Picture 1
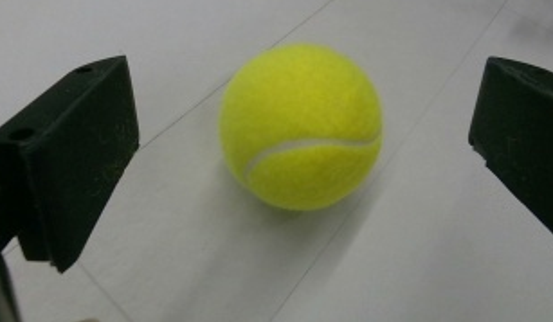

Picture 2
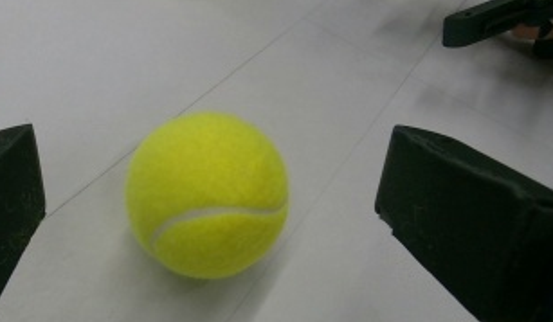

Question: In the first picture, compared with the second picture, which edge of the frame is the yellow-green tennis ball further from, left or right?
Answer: left

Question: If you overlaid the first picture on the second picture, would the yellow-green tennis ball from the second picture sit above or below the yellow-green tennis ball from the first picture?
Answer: below

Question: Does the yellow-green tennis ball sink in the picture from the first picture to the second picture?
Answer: yes

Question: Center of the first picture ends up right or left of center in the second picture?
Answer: left

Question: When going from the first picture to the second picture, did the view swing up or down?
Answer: up

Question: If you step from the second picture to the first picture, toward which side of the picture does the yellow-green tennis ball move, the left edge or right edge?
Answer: right edge

